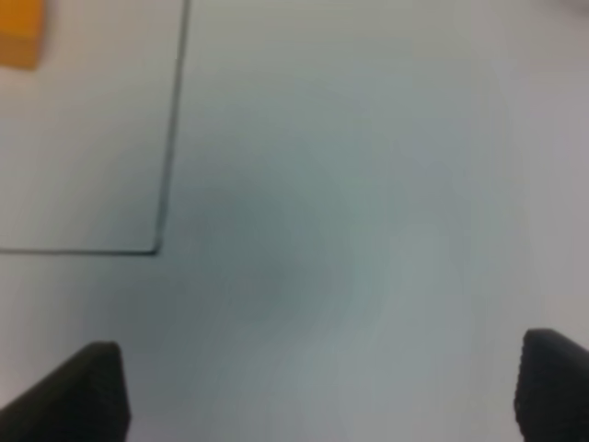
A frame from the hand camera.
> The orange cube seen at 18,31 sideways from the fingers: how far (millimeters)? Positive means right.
-130
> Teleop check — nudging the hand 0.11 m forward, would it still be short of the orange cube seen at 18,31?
yes
